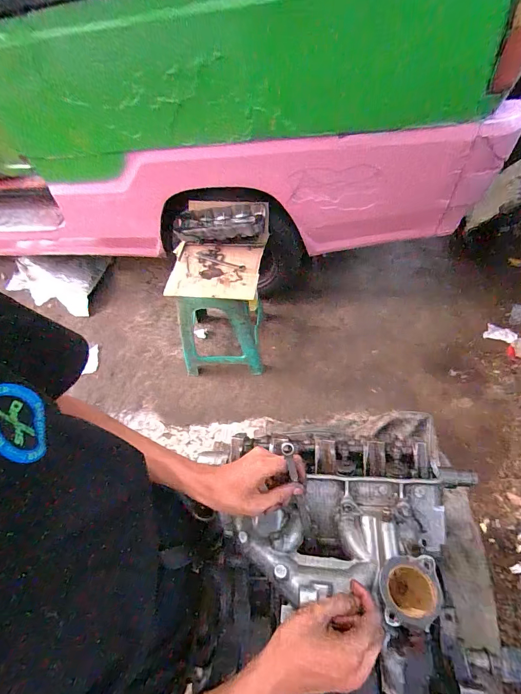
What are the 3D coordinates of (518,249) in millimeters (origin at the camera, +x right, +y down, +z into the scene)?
(1179, -443, 1606)

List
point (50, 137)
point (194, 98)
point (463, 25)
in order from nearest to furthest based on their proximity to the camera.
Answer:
point (463, 25) < point (194, 98) < point (50, 137)

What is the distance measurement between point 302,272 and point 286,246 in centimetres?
15.3

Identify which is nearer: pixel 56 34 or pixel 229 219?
pixel 56 34

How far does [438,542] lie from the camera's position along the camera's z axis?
466 mm

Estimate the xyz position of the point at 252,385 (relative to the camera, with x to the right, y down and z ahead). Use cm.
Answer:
(-3.3, 16.9, 151.2)

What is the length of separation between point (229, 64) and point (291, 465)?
0.99 m

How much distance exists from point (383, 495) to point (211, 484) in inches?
9.45

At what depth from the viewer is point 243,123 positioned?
103.9cm

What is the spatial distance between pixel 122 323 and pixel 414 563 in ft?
5.18

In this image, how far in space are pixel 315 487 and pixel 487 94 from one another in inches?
42.90

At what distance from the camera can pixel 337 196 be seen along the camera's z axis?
115.6cm

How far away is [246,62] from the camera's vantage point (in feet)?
2.93

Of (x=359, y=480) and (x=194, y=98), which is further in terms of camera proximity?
(x=194, y=98)

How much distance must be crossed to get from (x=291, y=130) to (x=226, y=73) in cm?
23.6

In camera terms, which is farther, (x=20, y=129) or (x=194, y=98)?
(x=20, y=129)

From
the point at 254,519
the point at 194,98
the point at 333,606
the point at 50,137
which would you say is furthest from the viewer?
the point at 50,137

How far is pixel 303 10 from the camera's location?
0.80 m

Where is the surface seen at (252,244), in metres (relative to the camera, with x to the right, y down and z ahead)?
(-0.029, -0.358, 1.226)

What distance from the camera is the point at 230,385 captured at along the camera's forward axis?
4.972 ft

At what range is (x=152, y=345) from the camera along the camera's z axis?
1.60 metres

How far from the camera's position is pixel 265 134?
3.482 feet

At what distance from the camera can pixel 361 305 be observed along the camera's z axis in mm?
1604
